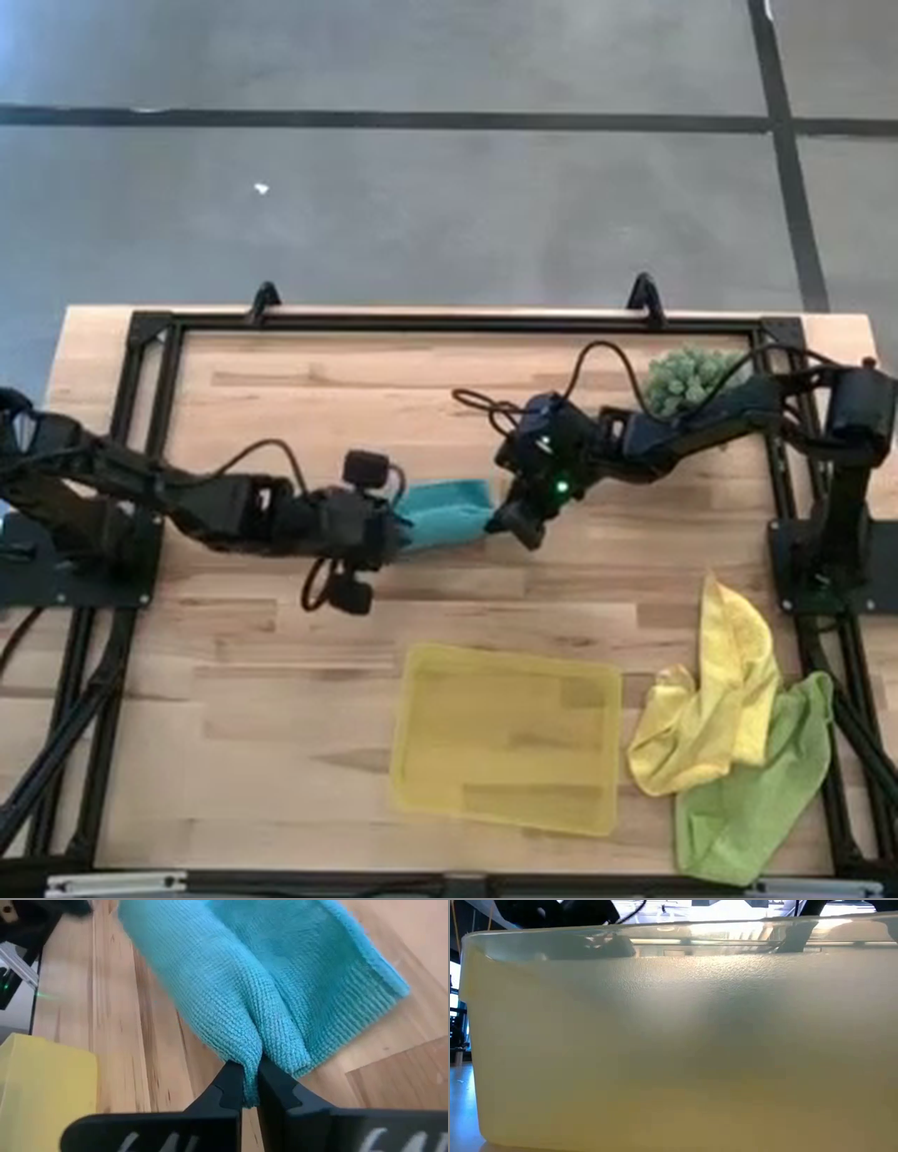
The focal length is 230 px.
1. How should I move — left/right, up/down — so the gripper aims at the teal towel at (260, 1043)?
Right by 0.004 meters, up by 0.012 meters
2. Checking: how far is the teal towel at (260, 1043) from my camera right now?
0.104 meters
